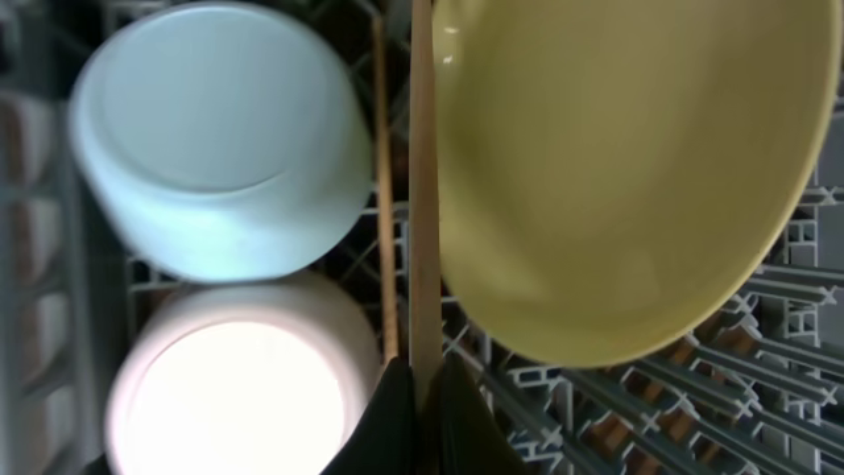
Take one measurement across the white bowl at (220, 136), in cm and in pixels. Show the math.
Physical size ~ 10.1 cm
Edge pixels: (93, 189), (354, 96)
Apparent size = sqrt((354 - 93)**2 + (189 - 96)**2) = 277 px
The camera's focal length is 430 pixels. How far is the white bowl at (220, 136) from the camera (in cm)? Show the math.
Distance = focal length * physical size / apparent size = 430 * 10.1 / 277 = 15.7 cm
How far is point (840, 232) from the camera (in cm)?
32.1
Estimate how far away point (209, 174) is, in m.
0.145
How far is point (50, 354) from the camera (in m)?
0.176
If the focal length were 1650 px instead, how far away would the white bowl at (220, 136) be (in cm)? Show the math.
Distance = focal length * physical size / apparent size = 1650 * 10.1 / 277 = 60.2 cm
